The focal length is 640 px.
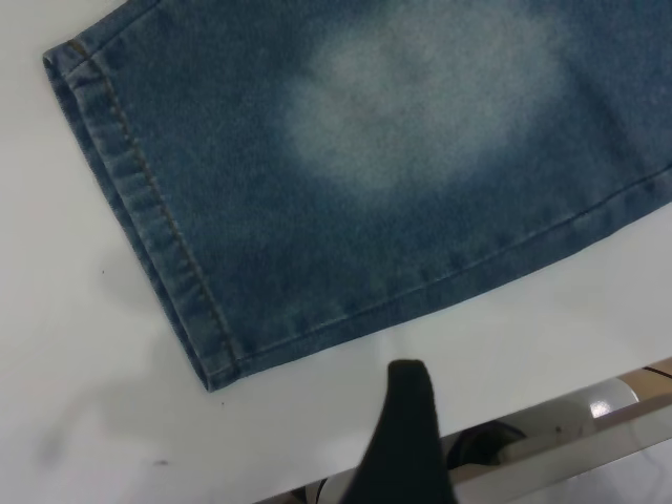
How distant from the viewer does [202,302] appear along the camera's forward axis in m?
0.302

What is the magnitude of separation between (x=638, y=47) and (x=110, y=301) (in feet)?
0.926

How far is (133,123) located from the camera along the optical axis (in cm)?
29.9

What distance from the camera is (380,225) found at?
315 mm

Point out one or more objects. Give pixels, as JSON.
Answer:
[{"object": "metal frame bar", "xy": [588, 411]}]

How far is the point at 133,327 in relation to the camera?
11.78 inches

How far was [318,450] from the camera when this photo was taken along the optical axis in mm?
310

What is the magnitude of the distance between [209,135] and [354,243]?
0.085m

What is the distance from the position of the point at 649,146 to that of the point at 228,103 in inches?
8.18

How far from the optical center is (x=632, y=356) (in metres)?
0.332

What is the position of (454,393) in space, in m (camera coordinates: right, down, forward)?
(0.055, 0.066, 0.322)

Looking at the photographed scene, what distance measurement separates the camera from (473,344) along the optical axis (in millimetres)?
323

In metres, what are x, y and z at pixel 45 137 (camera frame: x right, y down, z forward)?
(-0.136, -0.056, 0.297)

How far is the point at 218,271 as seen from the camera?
303 millimetres

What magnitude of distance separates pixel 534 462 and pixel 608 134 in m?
0.168
